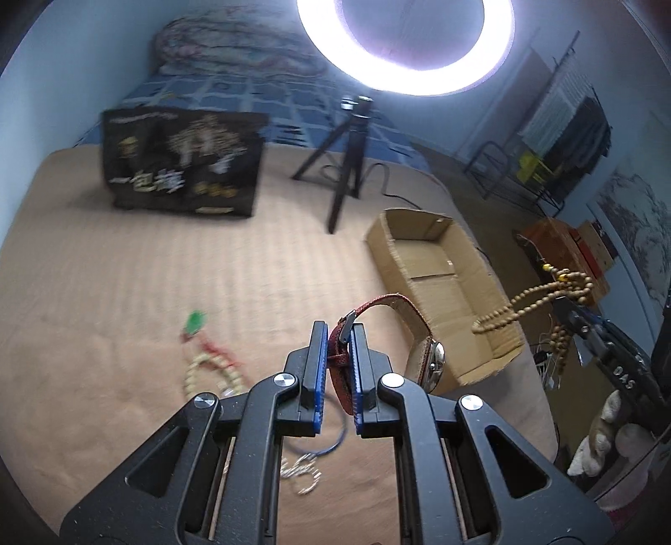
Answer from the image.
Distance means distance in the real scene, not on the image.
Between the point at (285, 229) and the point at (163, 226), what's the distance?
174 mm.
Depth reading at the point at (170, 258)?
264 mm.
What's the depth of the point at (191, 255) in this frame?
278 mm.
Measured from the camera, is the point at (285, 229) farther than the point at (318, 42)? Write 1 for yes and 0 for no.
1
I'd like to know how much farther the point at (232, 68) is than the point at (412, 434) from where the camera is.
657 mm.
Along the viewing direction, how far away is the point at (163, 226)?
285 mm.
